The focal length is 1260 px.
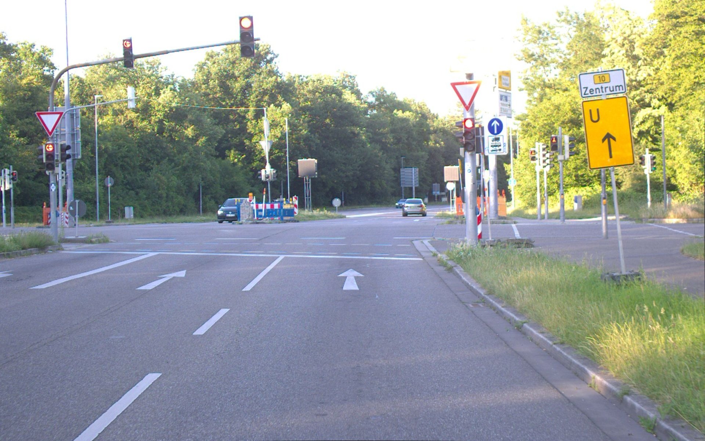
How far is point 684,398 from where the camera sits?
27.1 ft

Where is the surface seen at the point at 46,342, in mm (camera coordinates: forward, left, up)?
(12819, 3097, -1278)

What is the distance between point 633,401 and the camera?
882cm

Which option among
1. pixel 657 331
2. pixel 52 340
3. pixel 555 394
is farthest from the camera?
pixel 52 340

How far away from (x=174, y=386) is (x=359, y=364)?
6.19 feet

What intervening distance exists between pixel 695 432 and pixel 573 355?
359 centimetres

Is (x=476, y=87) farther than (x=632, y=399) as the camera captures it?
Yes

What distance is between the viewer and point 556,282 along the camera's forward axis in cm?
1646

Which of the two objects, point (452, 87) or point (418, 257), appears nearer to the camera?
point (418, 257)

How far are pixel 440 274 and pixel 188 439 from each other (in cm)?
1532

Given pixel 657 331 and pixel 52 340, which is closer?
pixel 657 331

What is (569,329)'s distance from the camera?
1246 centimetres

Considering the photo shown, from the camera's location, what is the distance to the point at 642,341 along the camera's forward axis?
10105 mm

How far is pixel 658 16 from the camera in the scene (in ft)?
252

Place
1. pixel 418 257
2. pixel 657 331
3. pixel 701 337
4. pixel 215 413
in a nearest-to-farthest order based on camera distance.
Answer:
pixel 215 413 < pixel 701 337 < pixel 657 331 < pixel 418 257

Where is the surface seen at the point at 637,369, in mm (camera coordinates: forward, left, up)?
(9538, -2178, -1151)

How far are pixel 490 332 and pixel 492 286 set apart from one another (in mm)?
5410

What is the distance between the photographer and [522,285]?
649 inches

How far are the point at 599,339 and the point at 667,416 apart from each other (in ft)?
9.27

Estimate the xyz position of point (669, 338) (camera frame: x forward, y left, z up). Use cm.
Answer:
(1028, -261, -99)

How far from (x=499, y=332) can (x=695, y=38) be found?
66.1 meters

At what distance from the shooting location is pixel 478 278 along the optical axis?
69.7ft

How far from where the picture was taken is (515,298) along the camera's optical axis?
16635 millimetres
